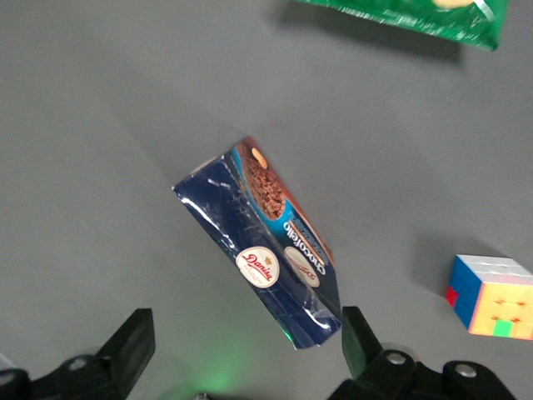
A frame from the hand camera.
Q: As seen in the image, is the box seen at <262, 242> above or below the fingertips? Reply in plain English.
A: The box seen at <262, 242> appears above the fingertips in the image.
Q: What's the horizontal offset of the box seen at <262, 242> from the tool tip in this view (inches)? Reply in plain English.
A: The horizontal offset in the image from the tool tip to the box seen at <262, 242> is 0.3 in to the right.
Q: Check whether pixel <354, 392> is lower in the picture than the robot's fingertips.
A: Yes.
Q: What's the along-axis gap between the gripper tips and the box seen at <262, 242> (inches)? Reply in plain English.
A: Projected onto the approach axis, the distance from the fingertips to the box seen at <262, 242> comes to 1.2 in.
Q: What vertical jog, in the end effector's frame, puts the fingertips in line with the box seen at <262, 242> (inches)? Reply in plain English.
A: In the tool frame, the box seen at <262, 242>'s up/down displacement from the approach line is 1.0 in up.
